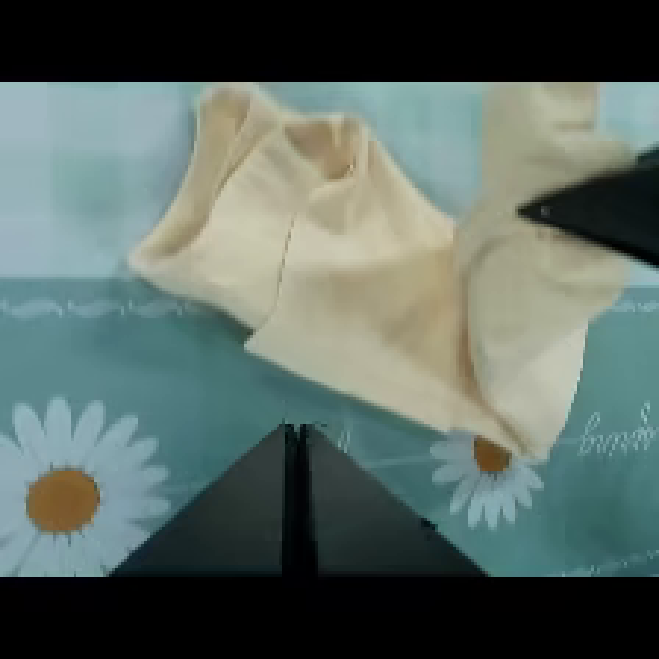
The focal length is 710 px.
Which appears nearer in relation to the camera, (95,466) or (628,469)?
(95,466)

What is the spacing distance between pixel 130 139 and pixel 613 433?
0.446 m

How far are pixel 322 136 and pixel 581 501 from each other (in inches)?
13.96

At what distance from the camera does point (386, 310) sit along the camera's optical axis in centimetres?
46.7

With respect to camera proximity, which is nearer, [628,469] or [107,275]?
[107,275]

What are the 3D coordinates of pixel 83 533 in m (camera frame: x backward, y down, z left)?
(-0.385, 0.105, 0.121)

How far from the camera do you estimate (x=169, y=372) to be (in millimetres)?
413

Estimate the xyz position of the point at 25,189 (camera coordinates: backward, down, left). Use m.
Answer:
(-0.378, -0.081, 0.151)

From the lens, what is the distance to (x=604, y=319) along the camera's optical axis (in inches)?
23.24

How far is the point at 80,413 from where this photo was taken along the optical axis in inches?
15.28

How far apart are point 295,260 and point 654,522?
408 mm

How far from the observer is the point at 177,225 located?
414mm

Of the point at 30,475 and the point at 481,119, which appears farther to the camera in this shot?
the point at 481,119

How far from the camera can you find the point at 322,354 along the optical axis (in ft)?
1.479

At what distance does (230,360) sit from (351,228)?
0.389 ft

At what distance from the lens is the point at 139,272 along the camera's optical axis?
0.406 m

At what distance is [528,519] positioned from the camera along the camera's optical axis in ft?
1.772

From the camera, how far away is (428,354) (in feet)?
1.572

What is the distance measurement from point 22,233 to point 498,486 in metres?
0.370

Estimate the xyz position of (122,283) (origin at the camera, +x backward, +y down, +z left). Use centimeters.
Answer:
(-40.2, -3.2, 10.5)

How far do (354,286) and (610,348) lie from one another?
26.4 cm
